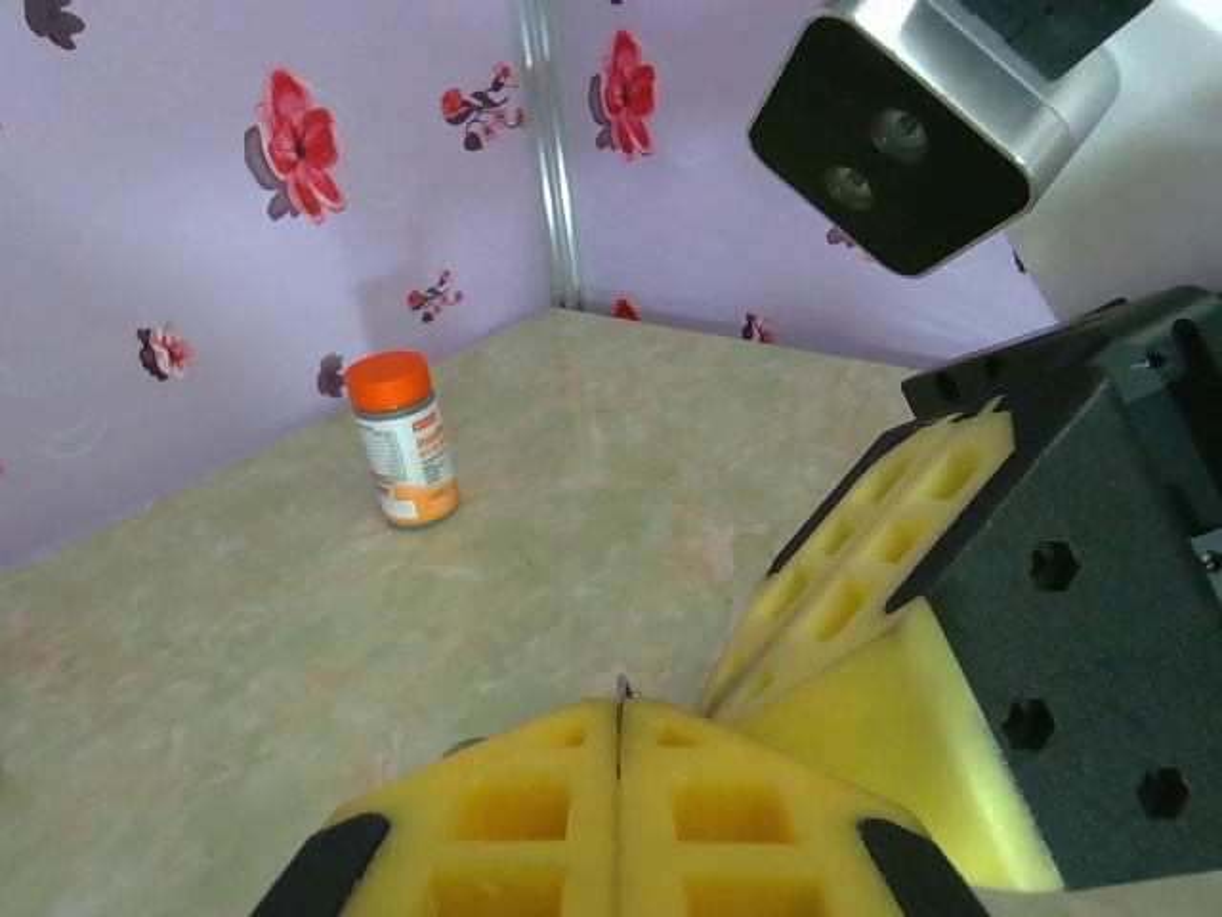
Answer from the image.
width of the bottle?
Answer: 5.0 cm
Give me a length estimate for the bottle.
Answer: 11.4 cm
